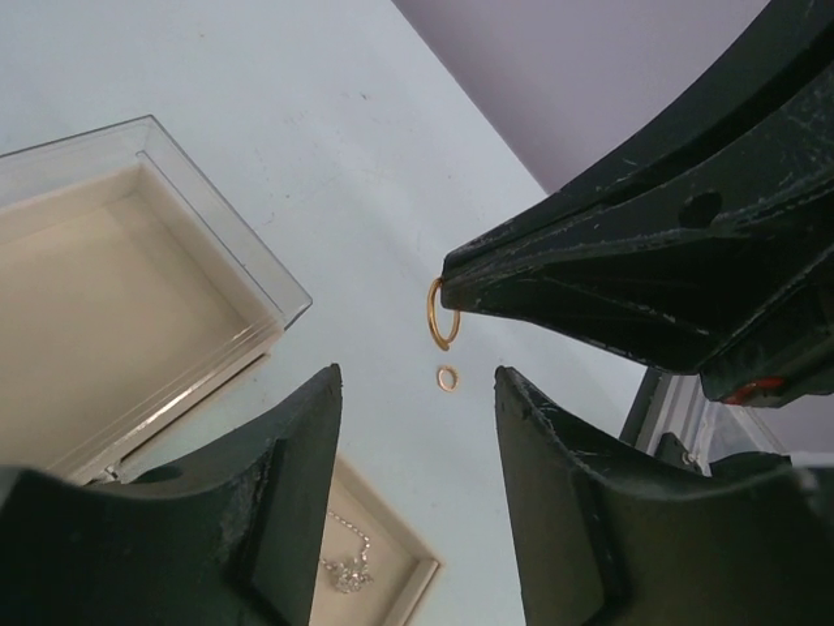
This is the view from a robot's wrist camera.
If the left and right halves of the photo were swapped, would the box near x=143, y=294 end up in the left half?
No.
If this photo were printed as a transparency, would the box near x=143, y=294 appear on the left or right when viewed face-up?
Left.
